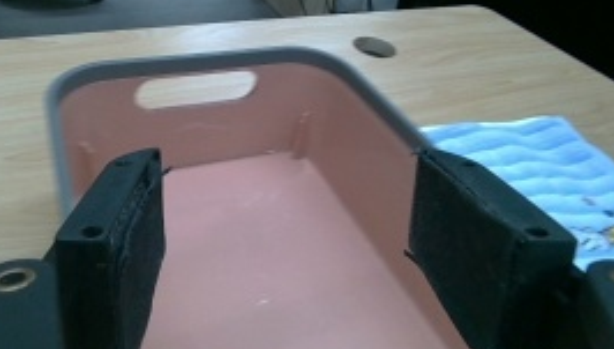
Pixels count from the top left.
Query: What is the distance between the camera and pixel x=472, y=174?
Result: about 9.2 centimetres
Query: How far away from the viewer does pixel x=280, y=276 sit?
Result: about 30.0 centimetres
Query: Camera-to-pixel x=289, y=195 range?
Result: about 35.3 centimetres
